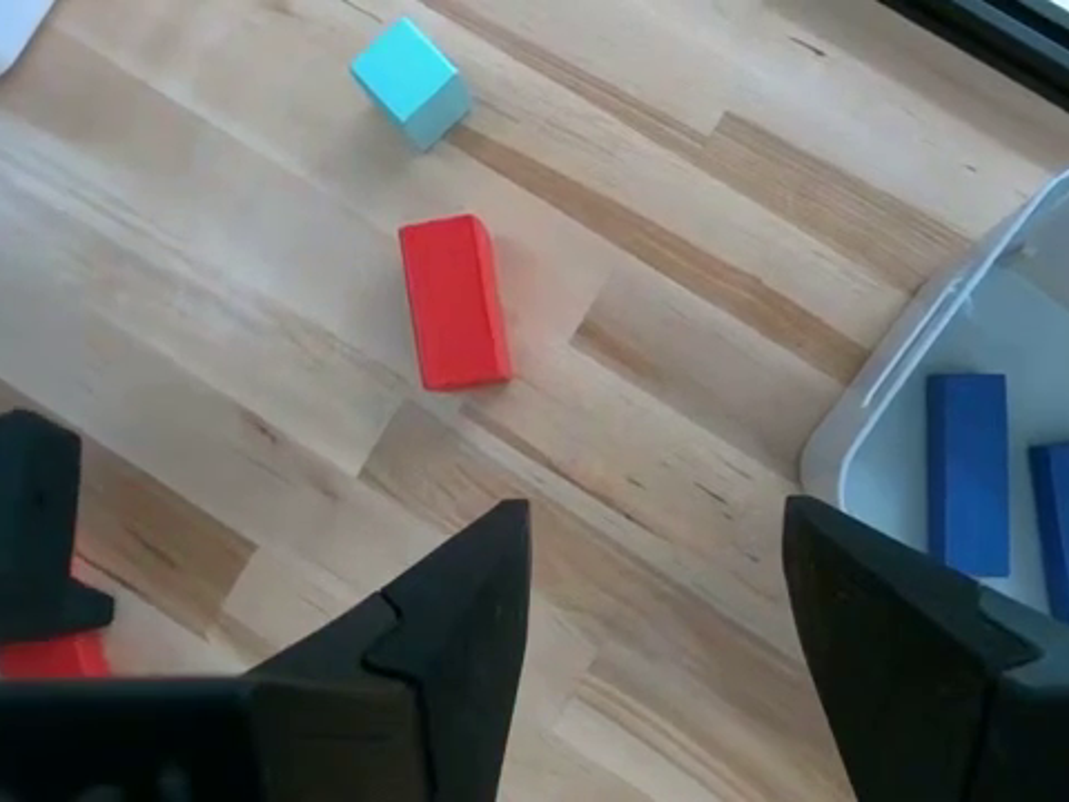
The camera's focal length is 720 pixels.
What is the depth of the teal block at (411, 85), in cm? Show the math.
Physical size ≈ 3.0 cm
Edges: (383, 112), (443, 56)
Size in the image = √((443 − 383)² + (112 − 56)²) = 82 px
Distance from the camera = focal length × physical size ÷ size in the image = 720 × 3.0 ÷ 82 = 26.3 cm
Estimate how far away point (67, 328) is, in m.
0.29
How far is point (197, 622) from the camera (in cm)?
28.8
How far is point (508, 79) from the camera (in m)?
0.30
